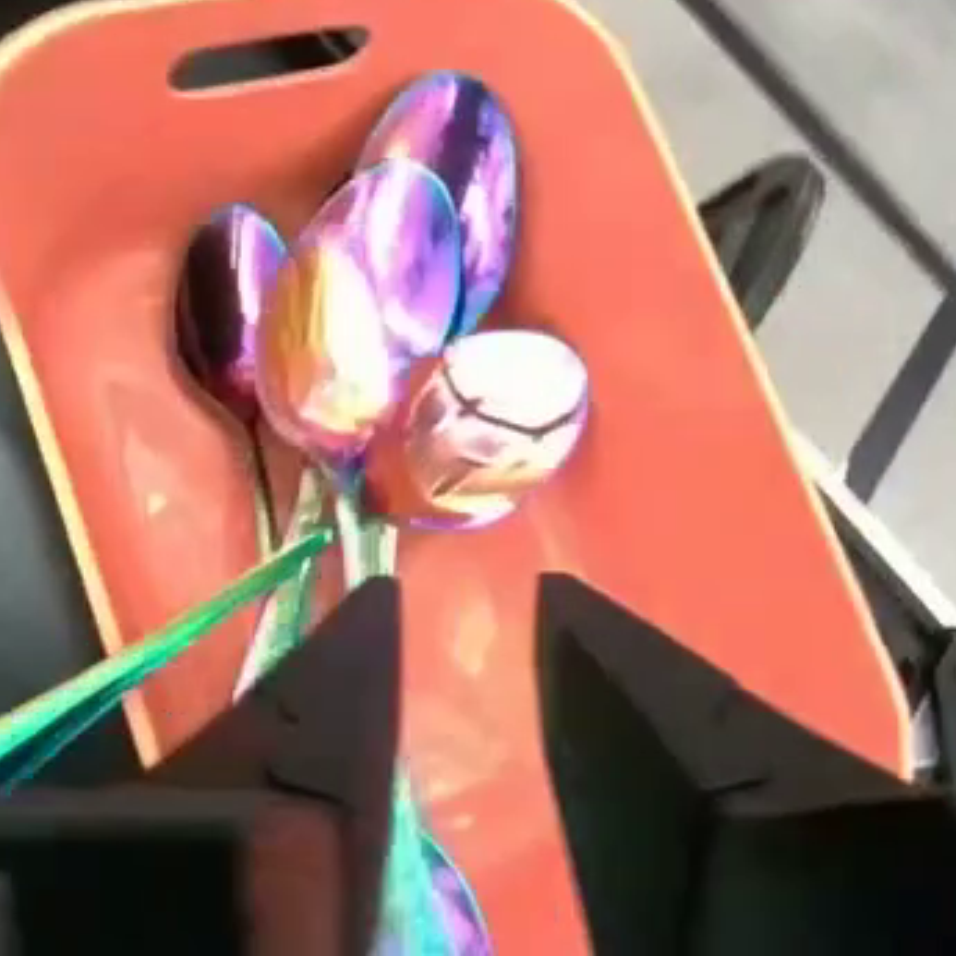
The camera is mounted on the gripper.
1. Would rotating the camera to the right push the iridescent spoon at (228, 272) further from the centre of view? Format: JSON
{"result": "yes"}
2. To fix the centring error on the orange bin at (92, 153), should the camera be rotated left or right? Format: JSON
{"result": "left"}
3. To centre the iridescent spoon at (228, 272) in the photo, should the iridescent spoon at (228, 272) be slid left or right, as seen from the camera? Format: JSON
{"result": "right"}
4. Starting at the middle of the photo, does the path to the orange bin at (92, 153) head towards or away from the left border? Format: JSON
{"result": "towards"}
